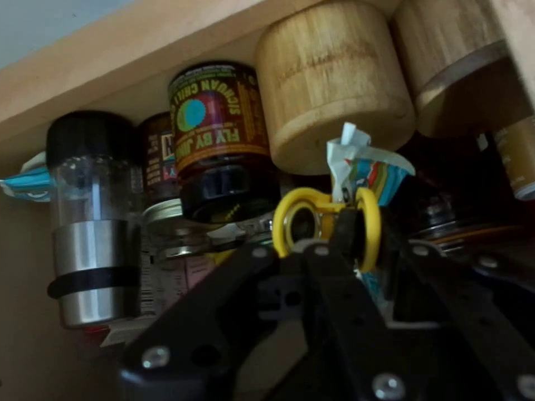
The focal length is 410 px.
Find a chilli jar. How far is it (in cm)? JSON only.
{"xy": [222, 111], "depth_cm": 24.8}
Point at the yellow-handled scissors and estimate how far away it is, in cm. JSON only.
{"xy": [326, 207], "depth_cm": 17.1}
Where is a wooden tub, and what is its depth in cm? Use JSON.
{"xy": [330, 84], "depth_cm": 21.5}
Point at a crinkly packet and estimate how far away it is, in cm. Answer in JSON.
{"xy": [375, 175], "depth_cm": 18.6}
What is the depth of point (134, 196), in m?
0.291
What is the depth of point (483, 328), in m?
0.086
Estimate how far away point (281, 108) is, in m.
0.231
